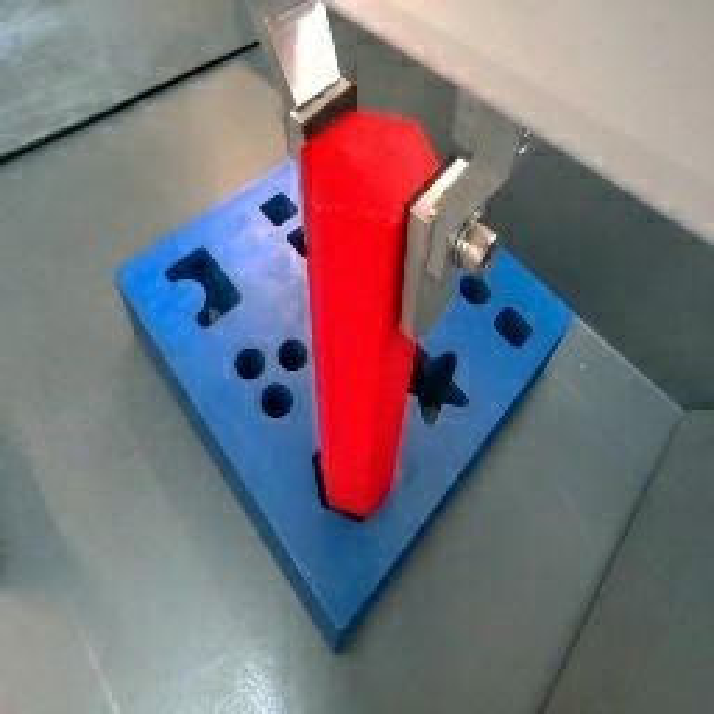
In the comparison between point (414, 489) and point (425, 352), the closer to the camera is point (414, 489).
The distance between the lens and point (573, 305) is 37.2 cm.
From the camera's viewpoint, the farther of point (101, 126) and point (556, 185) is point (101, 126).
